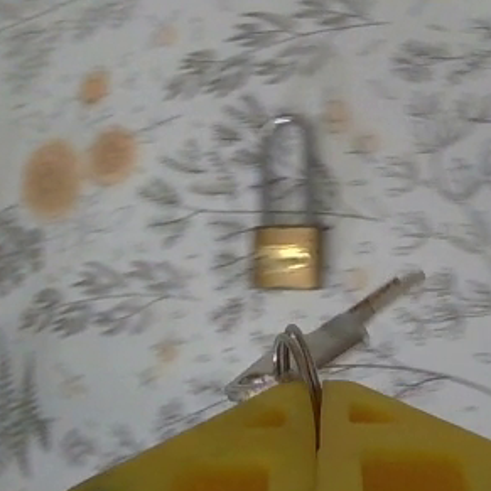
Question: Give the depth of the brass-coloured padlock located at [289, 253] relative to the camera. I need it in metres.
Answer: 0.266 metres.

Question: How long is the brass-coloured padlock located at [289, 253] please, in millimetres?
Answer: 73 millimetres.

